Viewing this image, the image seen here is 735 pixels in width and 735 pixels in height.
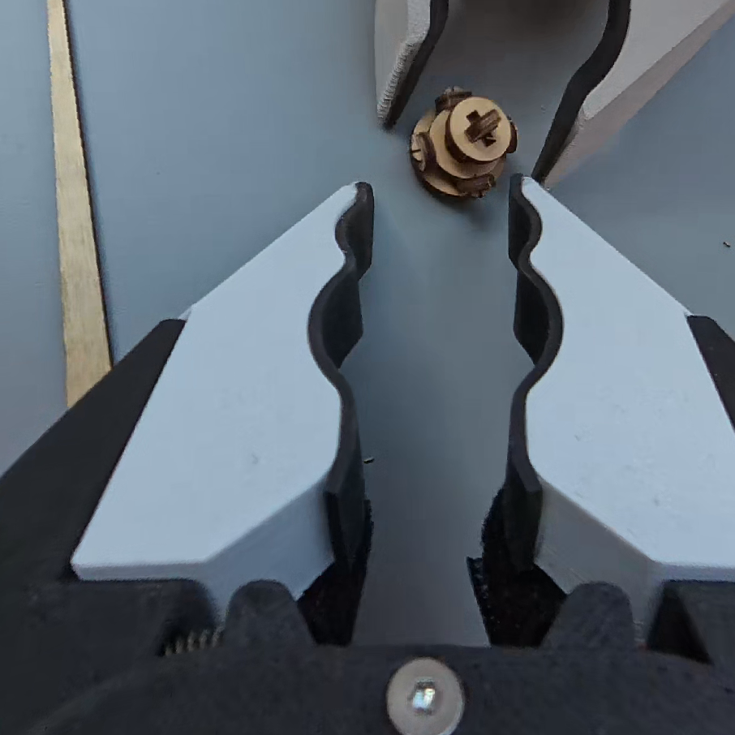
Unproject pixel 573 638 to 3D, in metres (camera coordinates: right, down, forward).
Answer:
(0.019, 0.023, 0.061)

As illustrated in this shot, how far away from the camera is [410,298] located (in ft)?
0.51

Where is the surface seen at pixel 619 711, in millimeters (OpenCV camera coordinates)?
(20, 25, 53)

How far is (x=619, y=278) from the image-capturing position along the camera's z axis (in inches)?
3.79

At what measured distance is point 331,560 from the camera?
3.37 inches

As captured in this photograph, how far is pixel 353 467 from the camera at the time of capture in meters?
0.08

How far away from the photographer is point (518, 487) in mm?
76

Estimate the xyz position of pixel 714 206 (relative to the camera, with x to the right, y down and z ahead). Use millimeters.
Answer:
(98, -45, 167)

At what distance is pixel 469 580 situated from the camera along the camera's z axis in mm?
158

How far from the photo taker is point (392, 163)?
0.15 m

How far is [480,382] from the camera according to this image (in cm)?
15.8

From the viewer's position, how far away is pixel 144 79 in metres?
0.14
